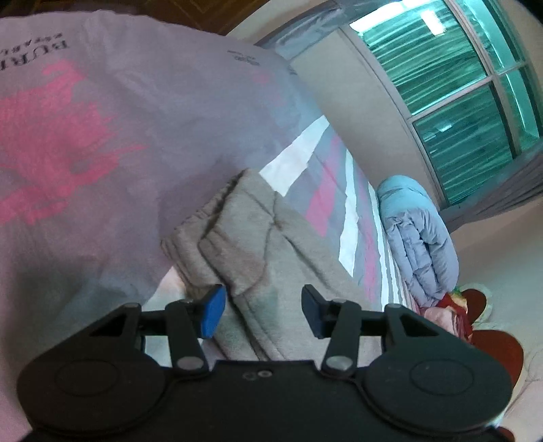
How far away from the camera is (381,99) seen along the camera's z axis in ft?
4.487

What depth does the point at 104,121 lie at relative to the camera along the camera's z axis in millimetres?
156

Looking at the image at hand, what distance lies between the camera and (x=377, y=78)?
1.298 m

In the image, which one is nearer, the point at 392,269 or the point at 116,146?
the point at 116,146

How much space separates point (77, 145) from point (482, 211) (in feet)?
7.298

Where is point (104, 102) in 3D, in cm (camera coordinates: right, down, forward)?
(-13.5, -10.5, 16.0)

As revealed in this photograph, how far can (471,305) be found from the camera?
1245 mm

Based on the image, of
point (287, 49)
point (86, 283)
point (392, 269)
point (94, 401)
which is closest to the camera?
point (94, 401)

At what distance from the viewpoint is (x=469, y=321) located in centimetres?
117.5

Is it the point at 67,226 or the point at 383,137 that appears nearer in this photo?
the point at 67,226

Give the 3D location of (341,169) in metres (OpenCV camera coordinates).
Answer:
(0.244, -0.190, 0.772)

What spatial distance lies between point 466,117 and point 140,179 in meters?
2.053

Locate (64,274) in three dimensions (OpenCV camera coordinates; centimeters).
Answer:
(-10.7, 2.4, 10.2)

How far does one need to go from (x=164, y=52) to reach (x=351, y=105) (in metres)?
1.480

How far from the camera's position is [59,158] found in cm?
11.8

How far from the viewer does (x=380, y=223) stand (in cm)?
91.2

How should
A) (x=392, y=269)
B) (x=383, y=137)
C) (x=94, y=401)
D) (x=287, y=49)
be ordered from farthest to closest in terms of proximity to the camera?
(x=383, y=137)
(x=287, y=49)
(x=392, y=269)
(x=94, y=401)

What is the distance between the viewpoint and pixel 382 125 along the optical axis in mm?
1459

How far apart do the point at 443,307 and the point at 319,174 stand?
98.3 centimetres

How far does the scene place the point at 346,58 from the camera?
1273mm

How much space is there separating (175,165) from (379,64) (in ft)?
5.423

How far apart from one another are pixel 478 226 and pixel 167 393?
2.384 meters

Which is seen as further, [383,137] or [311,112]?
[383,137]
